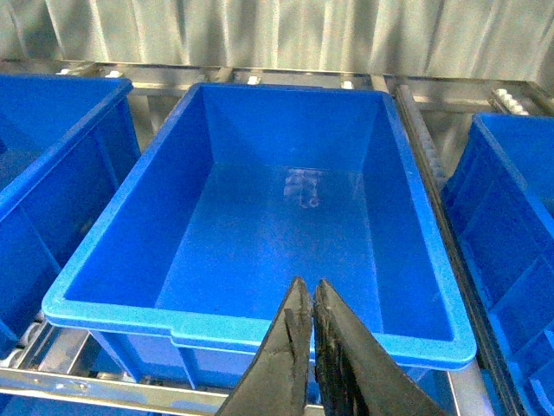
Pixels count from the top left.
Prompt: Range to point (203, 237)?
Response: About 57.7 cm.

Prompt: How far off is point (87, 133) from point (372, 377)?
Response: About 55.0 cm.

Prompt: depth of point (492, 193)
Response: About 46.0 cm.

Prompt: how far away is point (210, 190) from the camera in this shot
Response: About 68.4 cm.

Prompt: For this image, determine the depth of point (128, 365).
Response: About 35.3 cm.

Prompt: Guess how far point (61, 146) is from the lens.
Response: About 44.4 cm.

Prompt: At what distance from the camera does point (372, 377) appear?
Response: About 6.4 cm.

